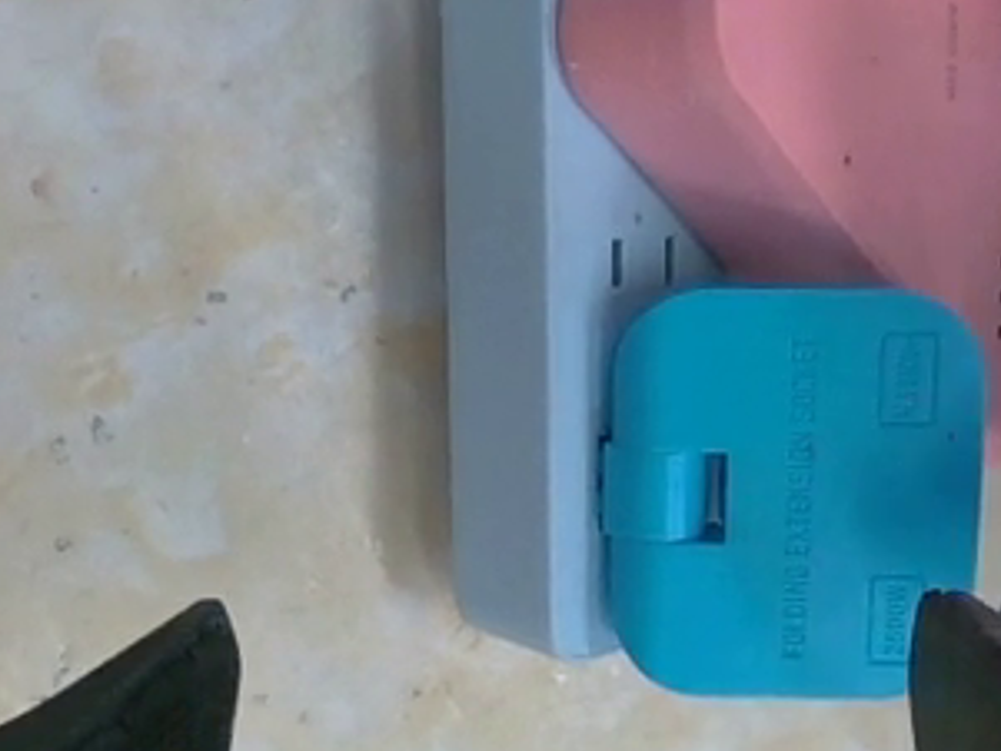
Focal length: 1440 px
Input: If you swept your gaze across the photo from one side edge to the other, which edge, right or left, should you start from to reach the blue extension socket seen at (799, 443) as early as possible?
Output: Right
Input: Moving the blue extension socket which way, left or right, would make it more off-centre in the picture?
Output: Right
